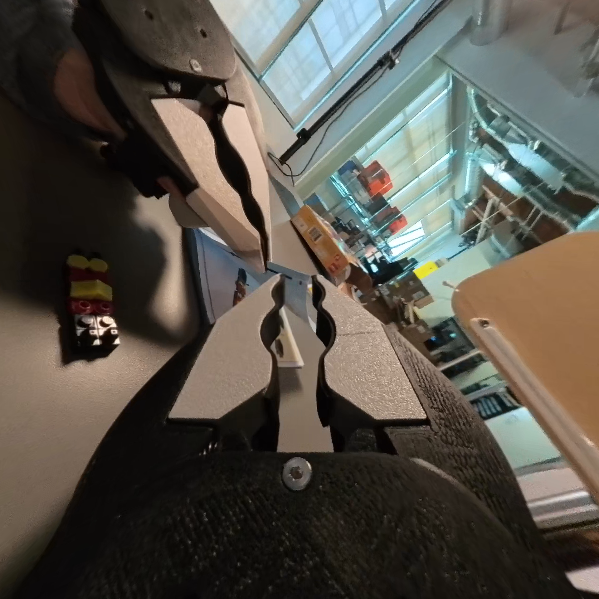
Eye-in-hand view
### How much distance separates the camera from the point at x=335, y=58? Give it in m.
It's about 2.80 m away.

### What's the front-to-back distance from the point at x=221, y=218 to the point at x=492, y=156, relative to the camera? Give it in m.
The point at x=492, y=156 is 3.43 m farther back.

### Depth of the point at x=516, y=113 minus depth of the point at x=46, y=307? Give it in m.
About 2.23 m.

